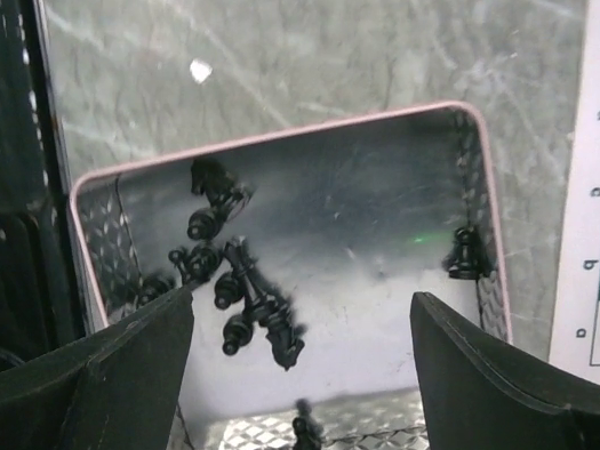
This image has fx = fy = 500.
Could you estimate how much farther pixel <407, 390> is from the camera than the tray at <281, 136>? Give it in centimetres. 4.1 centimeters
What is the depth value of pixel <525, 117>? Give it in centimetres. 23.6 centimeters
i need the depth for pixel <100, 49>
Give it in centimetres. 24.5 centimeters
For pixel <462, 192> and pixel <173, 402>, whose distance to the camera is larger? Pixel <462, 192>
